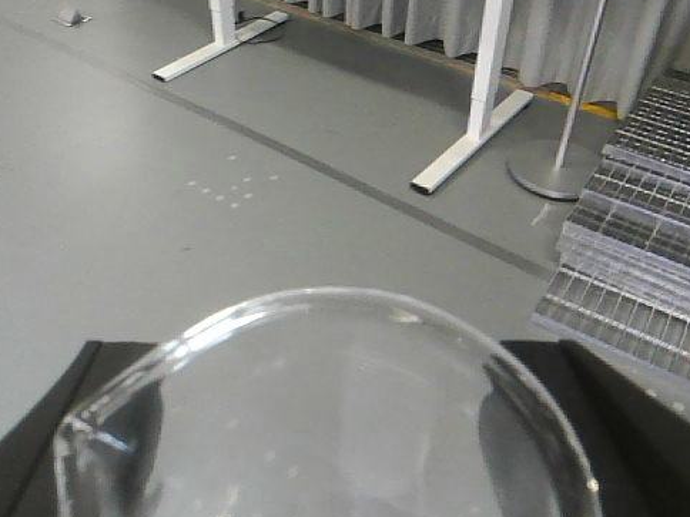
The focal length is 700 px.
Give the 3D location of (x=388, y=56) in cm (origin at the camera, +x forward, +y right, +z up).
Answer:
(253.7, 15.8, 74.0)

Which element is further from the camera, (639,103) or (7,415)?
(639,103)

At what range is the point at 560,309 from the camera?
162.3cm

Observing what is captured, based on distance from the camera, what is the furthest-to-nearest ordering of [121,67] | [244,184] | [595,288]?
[121,67]
[244,184]
[595,288]

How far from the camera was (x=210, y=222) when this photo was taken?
1814mm

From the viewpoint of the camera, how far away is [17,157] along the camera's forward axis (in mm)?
2003

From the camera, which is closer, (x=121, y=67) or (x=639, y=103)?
(x=639, y=103)

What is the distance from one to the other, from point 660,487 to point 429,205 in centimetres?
182.3

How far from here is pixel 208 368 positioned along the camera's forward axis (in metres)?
0.111

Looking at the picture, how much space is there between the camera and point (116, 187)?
6.280 ft

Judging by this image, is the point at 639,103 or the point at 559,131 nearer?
the point at 639,103

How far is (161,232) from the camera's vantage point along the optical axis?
70.09 inches

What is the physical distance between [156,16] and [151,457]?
290.6 centimetres

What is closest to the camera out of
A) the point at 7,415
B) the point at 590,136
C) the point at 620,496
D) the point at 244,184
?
the point at 620,496

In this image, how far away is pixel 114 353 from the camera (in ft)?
0.373

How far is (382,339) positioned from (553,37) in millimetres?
2335

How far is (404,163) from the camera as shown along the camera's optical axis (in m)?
2.040

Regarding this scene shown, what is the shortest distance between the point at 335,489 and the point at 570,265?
1660 millimetres

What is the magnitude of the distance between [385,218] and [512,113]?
66.1cm

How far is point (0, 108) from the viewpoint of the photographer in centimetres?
219.7

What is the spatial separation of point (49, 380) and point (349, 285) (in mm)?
667

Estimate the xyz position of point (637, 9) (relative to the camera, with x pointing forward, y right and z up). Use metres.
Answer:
(2.041, 0.852, 0.728)

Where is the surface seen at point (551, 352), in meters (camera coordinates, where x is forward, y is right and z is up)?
(0.112, 0.032, -0.014)
